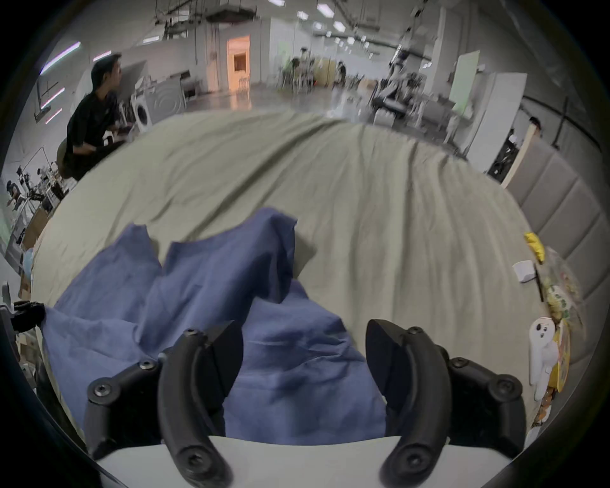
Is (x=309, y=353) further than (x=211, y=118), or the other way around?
(x=211, y=118)

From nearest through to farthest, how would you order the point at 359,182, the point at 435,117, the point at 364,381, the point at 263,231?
the point at 364,381, the point at 263,231, the point at 359,182, the point at 435,117

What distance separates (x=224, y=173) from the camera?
0.979ft

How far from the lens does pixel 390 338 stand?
7.6cm

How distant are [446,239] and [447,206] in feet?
0.357

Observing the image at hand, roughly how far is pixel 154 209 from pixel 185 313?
211mm

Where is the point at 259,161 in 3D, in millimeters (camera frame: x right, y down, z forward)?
(-89, -163, 324)

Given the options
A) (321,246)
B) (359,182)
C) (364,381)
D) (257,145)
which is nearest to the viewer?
(364,381)

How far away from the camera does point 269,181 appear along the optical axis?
11.19 inches

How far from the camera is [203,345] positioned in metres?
0.063

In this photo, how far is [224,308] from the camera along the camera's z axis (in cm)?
14.5

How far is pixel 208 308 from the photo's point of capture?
0.463 feet

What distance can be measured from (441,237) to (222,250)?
1.026 feet

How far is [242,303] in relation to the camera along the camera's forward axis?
0.158m

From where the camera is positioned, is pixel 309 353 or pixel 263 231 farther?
pixel 263 231

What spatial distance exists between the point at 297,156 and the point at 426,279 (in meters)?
0.320

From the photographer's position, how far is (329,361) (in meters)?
0.138

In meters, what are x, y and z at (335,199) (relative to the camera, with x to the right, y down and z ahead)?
(0.046, -0.067, 0.266)

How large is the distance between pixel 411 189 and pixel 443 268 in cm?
17.7

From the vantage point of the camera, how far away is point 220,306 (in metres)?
0.144

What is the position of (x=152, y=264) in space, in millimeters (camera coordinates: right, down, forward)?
(-190, 25, 172)

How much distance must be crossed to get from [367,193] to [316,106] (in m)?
3.762

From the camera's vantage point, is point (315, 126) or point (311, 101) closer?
point (315, 126)
